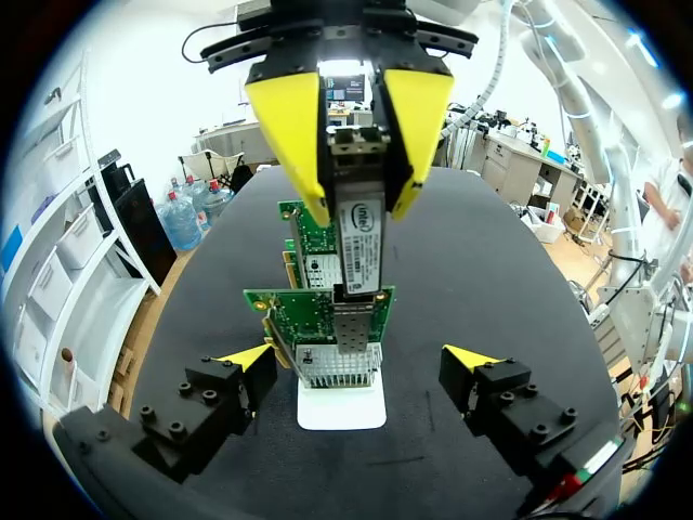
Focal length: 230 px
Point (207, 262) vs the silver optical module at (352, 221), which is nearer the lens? the silver optical module at (352, 221)
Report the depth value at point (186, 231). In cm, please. 136.5 cm
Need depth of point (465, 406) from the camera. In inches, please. 2.8 in
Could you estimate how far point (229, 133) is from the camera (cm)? 234.9 cm
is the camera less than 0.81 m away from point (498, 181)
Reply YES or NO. NO
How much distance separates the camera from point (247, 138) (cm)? 246.2 cm
